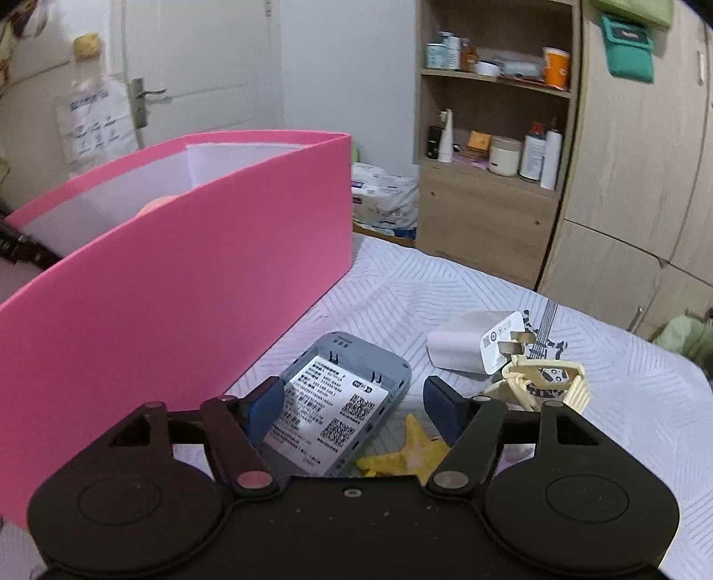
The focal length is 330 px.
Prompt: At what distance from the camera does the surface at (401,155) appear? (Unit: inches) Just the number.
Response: 53.8

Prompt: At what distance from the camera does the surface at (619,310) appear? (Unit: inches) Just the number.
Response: 31.8

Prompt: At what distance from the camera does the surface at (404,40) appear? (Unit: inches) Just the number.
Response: 40.8

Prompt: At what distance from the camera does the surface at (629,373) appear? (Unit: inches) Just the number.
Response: 6.7

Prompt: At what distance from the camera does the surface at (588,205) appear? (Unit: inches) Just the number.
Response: 28.8

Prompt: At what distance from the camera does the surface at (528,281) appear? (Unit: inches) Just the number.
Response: 39.0

